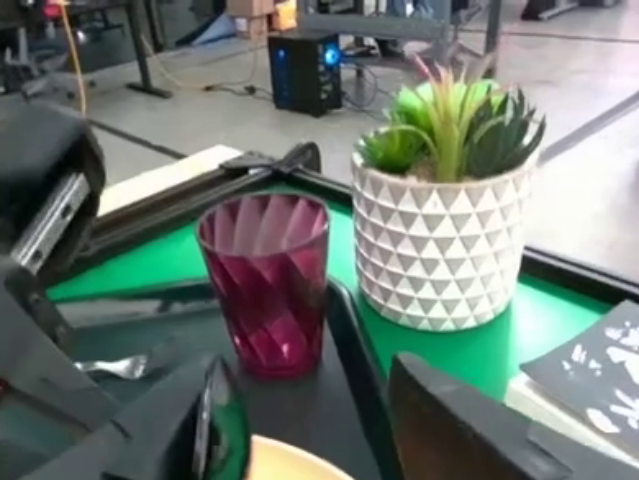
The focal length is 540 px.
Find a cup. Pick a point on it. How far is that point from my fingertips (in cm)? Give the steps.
Where the fingertips would meet: pixel (318, 382), depth ≈ 10.9 cm
Cup: pixel (264, 230), depth ≈ 39.1 cm
Forward = object depth - fingertip depth = 39.1 - 10.9 = 28.2 cm
Right of the fingertips ≈ -1.1 cm
Down from the fingertips ≈ -6.3 cm
Total distance = √(forward² + right² + down²) = √(28.2² + (-1.1)² + (-6.3)²) = 28.9 cm
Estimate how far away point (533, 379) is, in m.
0.328
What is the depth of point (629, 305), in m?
0.383
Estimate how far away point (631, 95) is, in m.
3.027
